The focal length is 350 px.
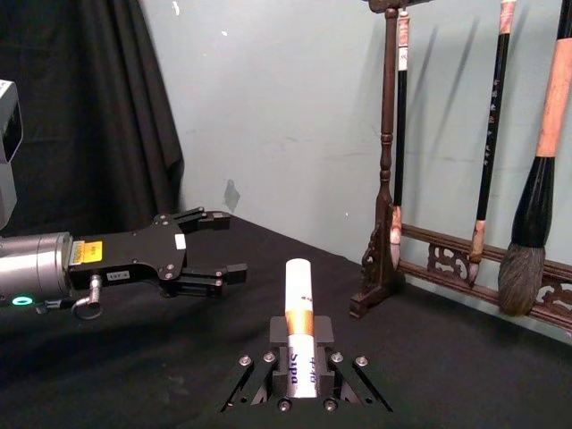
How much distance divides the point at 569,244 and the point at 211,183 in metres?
0.692

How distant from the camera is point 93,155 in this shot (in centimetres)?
86.6

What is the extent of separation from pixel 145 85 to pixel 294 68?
19.47 inches

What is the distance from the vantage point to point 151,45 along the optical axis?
87.6cm

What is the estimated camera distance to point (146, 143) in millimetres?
893

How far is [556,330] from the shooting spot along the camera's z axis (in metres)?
0.356

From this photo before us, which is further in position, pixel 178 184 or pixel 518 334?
pixel 178 184

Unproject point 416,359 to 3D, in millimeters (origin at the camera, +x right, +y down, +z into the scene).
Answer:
(131, 143, 346)

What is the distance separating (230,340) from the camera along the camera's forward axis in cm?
38.9

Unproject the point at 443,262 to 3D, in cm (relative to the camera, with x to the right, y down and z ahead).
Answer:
(16.8, 5.0, 36.9)

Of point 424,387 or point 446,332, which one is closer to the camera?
point 424,387

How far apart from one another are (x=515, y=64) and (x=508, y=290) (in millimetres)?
209

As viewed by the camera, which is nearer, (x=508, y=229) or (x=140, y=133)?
(x=508, y=229)

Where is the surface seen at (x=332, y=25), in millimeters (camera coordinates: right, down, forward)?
(67, -257, 475)

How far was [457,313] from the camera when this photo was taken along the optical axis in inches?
16.05

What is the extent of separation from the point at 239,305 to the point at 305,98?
1.067ft

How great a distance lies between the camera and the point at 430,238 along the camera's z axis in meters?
0.371

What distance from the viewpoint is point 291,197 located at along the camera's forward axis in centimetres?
63.1

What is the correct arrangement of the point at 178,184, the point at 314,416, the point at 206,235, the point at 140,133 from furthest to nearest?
the point at 178,184 > the point at 140,133 > the point at 206,235 > the point at 314,416

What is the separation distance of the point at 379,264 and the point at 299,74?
316mm

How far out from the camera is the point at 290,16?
1.732 ft

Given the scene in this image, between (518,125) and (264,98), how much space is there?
40.5 centimetres

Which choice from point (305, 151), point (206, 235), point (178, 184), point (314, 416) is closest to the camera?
point (314, 416)
